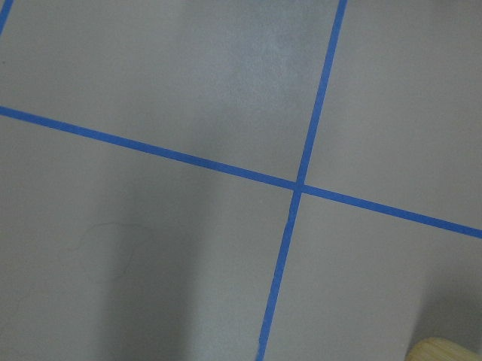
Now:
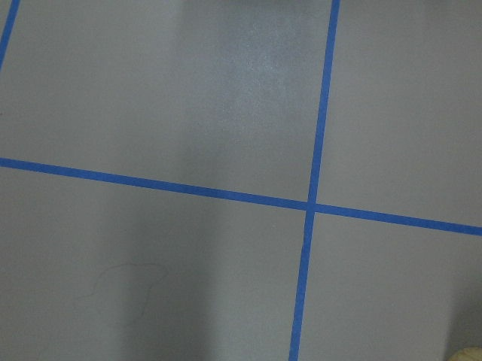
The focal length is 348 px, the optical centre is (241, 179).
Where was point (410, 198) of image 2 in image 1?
[395, 189]
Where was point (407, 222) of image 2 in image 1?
[390, 212]
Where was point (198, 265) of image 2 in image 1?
[183, 231]
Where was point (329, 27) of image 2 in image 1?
[337, 13]
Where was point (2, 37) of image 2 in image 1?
out of view
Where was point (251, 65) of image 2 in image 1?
[255, 43]
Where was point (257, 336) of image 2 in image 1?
[233, 305]
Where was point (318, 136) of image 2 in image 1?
[313, 119]
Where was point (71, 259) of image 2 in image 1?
[59, 213]
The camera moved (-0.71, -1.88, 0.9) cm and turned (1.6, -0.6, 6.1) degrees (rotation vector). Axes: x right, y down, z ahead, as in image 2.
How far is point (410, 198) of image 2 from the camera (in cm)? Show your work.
Match in image 1: (395, 189)
Lens distortion: small
With the camera's turn undone = (395, 189) rotated by (-1.6, 0.6, -6.1) degrees = (400, 182)
Disparity in y = 182 - 198 = -16 px
Pixels from centre = 182 - 179 = 3 px
Depth = (focal length * move down - pixels from centre * move ahead) / disparity = (348 * (-1.88) - 3 * 0.9) / (-16) = (-654.24 - 2.7) / (-16) = -656.94 / (-16) = 41.1 cm
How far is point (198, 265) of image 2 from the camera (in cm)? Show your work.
Match in image 1: (183, 231)
Lens distortion: small
With the camera's turn undone = (183, 231) rotated by (-1.6, 0.6, -6.1) degrees = (193, 247)
Disparity in y = 247 - 265 = -18 px
Pixels from centre = 247 - 179 = 68 px
Depth = (focal length * move down - pixels from centre * move ahead) / disparity = (348 * (-1.88) - 68 * 0.9) / (-18) = (-654.24 - 61.2) / (-18) = -715.44 / (-18) = 39.7 cm
